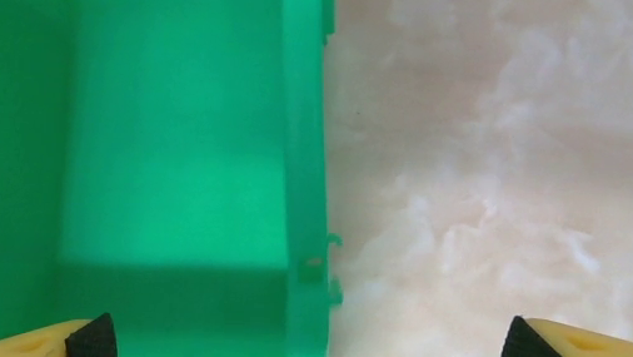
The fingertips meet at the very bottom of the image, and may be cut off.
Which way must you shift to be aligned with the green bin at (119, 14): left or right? Left!
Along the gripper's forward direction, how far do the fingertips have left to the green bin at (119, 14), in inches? 5.9 inches forward.
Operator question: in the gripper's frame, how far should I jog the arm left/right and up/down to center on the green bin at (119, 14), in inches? 3.2 inches left, 1.4 inches up.
